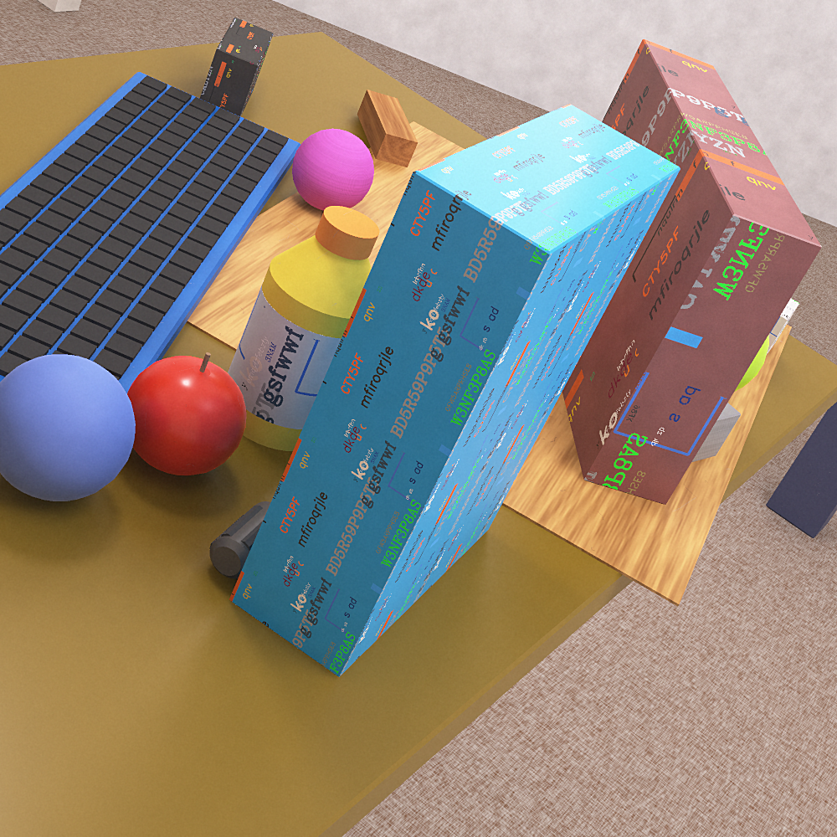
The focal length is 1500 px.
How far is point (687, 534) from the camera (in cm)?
88.3
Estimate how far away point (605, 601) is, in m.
0.835
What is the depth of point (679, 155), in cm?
89.2
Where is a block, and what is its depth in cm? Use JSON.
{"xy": [387, 128], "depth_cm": 115.9}
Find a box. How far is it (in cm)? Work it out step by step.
Location: (236, 66)
Edges: (214, 58), (258, 74)
Apparent size = sqrt((258 - 214)**2 + (74 - 58)**2) = 47 px
Physical size ~ 3.4 cm
Distance from the camera = focal length * physical size / apparent size = 1500 * 3.4 / 47 = 108.5 cm
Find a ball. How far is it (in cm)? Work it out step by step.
Location: (63, 428)
Edges: (67, 355), (67, 500)
Apparent size = 500 - 355 = 145 px
Physical size ~ 6.5 cm
Distance from the camera = focal length * physical size / apparent size = 1500 * 6.5 / 145 = 67.2 cm
